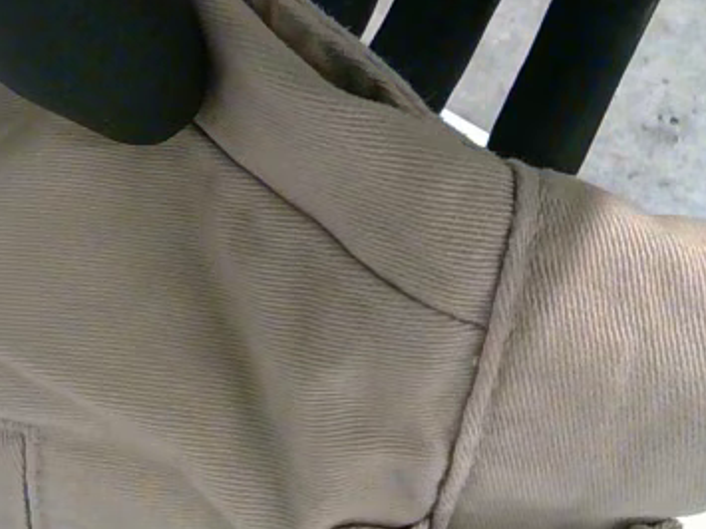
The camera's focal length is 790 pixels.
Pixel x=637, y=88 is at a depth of 589 mm.
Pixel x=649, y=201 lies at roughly 616 mm from the camera.
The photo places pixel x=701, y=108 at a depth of 579 mm.
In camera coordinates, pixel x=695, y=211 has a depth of 608 mm.
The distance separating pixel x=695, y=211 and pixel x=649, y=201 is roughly 32 mm.
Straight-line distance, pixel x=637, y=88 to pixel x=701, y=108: 46 mm.
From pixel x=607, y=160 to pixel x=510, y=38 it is 120 mm.
